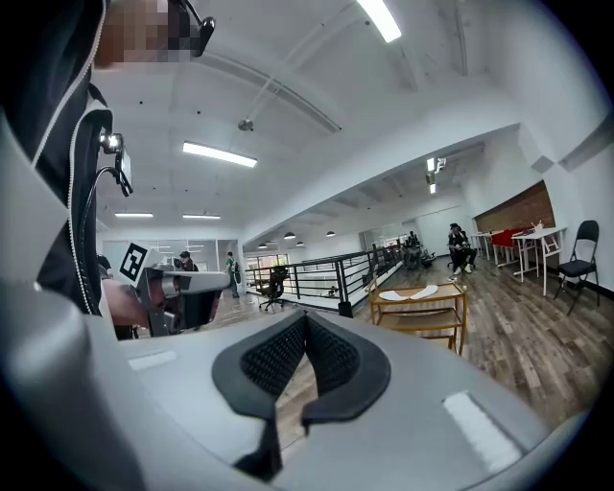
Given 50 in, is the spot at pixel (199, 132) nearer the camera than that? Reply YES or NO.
NO

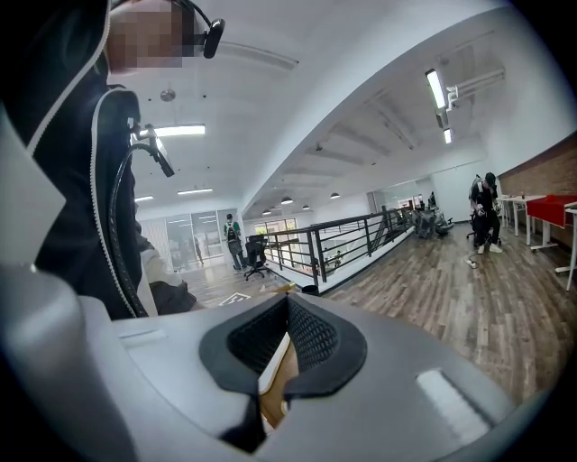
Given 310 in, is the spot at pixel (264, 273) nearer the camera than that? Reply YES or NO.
YES

